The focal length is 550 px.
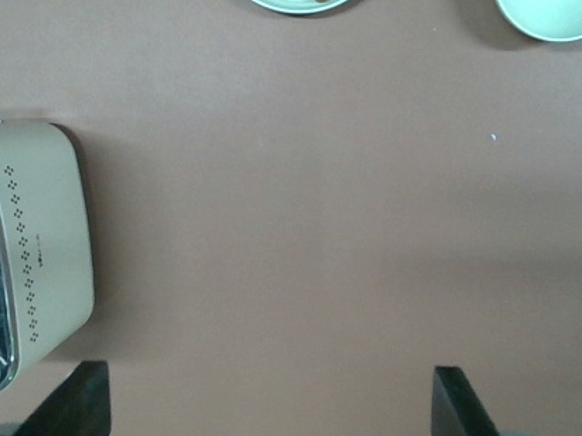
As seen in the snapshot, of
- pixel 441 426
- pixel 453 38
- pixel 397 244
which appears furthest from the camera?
pixel 397 244

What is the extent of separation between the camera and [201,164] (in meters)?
0.627

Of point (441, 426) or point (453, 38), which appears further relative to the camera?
point (453, 38)

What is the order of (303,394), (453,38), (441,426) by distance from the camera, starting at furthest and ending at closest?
(303,394), (453,38), (441,426)

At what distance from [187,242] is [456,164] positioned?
12.56 inches

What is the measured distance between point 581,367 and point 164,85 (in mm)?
574

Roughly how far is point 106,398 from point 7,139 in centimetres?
44.5

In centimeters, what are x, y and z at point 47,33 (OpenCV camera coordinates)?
(-27.6, -21.0, 61.5)

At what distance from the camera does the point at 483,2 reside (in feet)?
1.849

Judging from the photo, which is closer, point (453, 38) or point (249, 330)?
point (453, 38)

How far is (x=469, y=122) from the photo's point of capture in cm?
58.9

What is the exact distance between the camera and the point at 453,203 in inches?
23.90

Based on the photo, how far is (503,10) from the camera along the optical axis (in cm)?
52.0

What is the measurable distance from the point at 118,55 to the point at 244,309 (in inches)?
12.77

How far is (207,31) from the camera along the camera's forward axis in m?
0.598

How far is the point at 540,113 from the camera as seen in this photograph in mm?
580

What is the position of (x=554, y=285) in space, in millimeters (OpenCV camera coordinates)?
(297, 76, 613)

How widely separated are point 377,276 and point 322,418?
188mm

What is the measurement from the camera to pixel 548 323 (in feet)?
2.040

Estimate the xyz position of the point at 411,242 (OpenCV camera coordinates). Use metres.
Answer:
(0.136, 0.028, 0.620)

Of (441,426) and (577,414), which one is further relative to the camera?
(577,414)

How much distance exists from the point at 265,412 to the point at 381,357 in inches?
6.19

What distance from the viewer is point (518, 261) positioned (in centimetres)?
61.2
